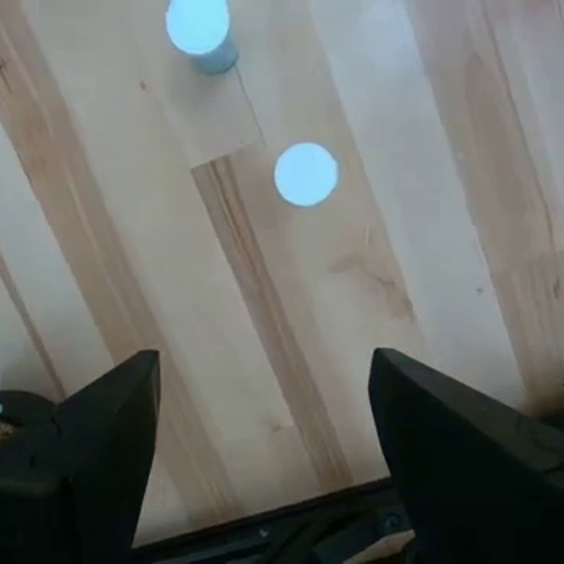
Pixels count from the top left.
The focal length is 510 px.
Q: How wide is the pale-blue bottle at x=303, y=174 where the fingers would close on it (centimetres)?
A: 2.7
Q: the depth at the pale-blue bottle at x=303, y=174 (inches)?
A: 8.5
